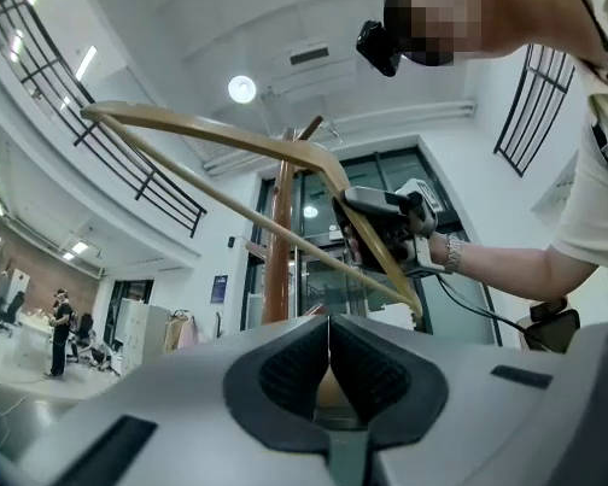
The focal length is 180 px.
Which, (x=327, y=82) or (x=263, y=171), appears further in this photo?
(x=263, y=171)

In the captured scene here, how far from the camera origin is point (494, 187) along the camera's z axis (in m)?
1.97

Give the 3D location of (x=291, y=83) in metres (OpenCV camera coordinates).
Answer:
(-0.358, -3.209, 2.929)

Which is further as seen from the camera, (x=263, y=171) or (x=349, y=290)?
(x=263, y=171)

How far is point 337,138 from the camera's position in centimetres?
354.9

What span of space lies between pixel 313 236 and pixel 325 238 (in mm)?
223

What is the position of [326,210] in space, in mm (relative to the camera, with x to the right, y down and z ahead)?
(422, -626, 3421)

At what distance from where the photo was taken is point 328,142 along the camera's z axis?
12.014ft

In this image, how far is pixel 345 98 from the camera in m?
3.21

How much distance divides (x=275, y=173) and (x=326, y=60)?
2.66 m

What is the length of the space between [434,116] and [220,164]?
520.0 cm

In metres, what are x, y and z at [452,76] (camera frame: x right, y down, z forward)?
(3.148, -3.631, 2.195)

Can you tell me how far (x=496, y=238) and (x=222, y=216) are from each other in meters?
4.91

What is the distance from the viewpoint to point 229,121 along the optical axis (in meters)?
3.86

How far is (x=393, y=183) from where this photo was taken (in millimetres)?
3118

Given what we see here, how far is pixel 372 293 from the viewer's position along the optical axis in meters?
2.42

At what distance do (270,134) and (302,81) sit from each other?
1.46 metres

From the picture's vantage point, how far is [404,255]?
0.27m

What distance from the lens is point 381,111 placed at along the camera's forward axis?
294.1cm

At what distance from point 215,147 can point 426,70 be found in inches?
210.29
